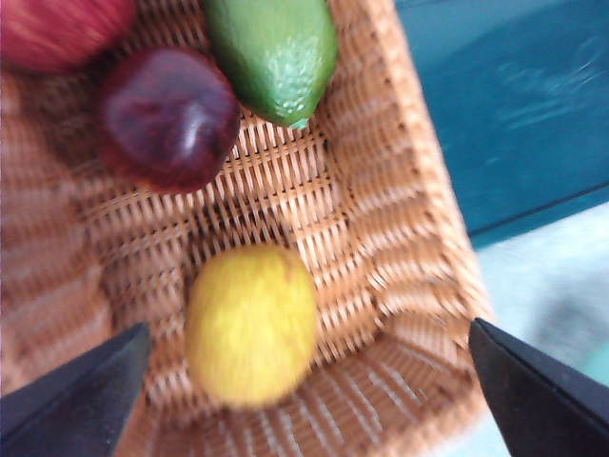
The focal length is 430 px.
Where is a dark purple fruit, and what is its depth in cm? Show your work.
Pixel: (169, 116)
Edges: (165, 191), (171, 46)
Span in the image = √((171 − 165)² + (191 − 46)²) = 145 px
Physical span ≈ 5.7 cm
Depth = focal length × physical span ÷ span in the image = 430 × 5.7 ÷ 145 = 16.9 cm
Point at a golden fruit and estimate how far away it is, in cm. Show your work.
Pixel: (250, 324)
Edges: (252, 246), (252, 407)
Span in the image = 407 − 246 = 161 px
Physical span ≈ 6.9 cm
Depth = focal length × physical span ÷ span in the image = 430 × 6.9 ÷ 161 = 18.4 cm
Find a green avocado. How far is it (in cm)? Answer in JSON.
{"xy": [274, 52], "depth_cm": 18.2}
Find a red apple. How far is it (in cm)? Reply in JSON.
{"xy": [57, 29], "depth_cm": 16.0}
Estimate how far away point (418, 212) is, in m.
0.201
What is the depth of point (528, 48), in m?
0.279
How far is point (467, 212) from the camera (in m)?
0.267
